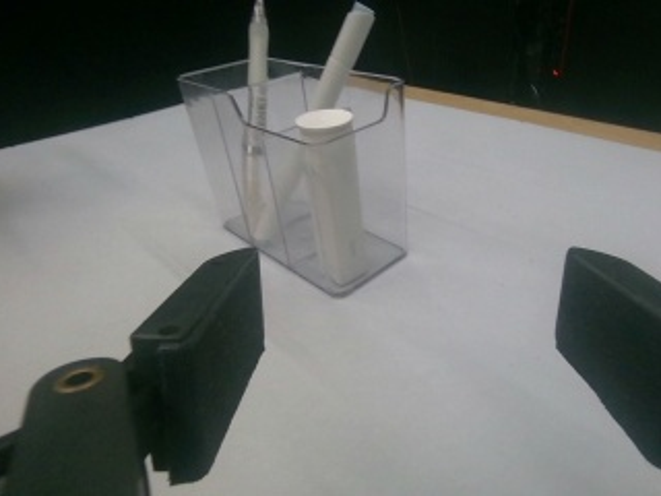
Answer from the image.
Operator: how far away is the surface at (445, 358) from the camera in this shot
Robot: 19.8 centimeters.
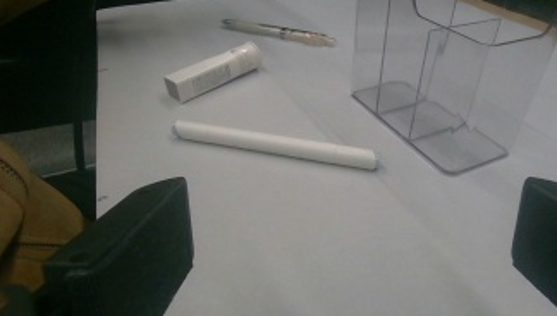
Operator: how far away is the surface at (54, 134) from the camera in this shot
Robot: 150.5 centimeters.
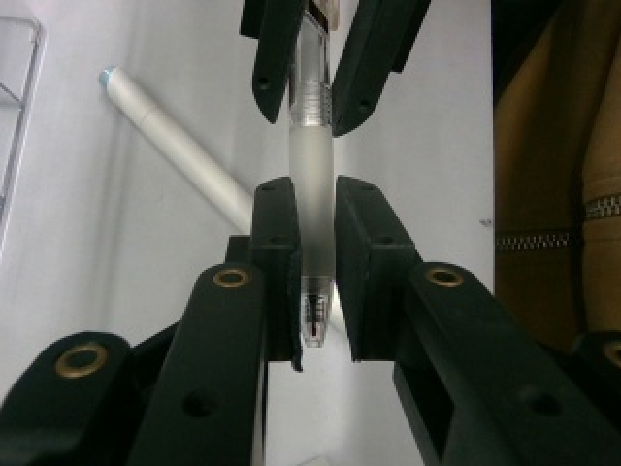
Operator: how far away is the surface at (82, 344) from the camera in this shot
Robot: 6.2 centimeters.
